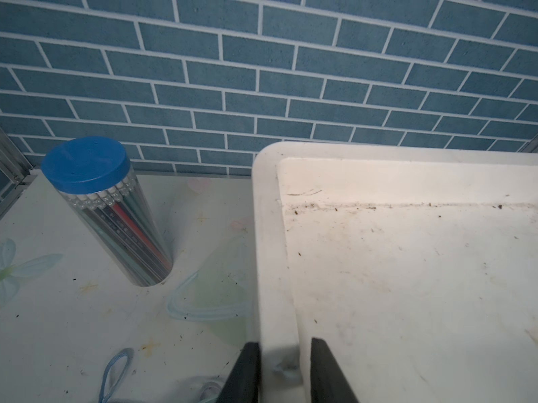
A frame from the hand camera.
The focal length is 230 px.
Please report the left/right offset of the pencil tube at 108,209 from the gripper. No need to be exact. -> 7in left.
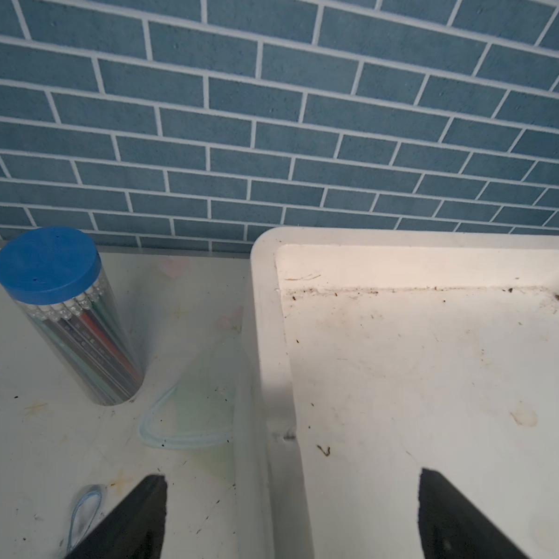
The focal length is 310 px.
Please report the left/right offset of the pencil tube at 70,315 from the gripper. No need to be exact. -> 7in left.
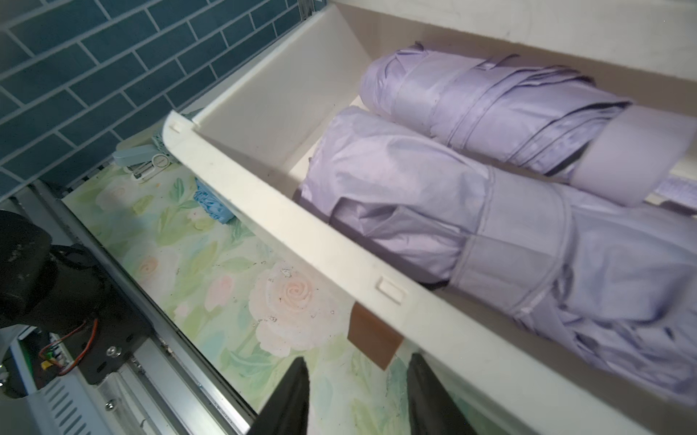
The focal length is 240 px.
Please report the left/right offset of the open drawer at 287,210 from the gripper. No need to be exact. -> 1in left.
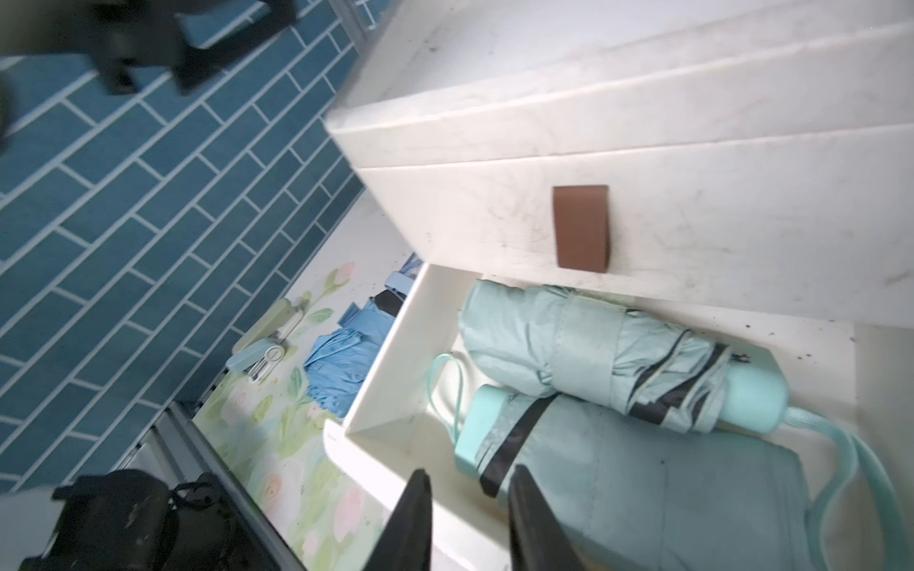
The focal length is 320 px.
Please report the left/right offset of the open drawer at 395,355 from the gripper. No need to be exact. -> 2in left.
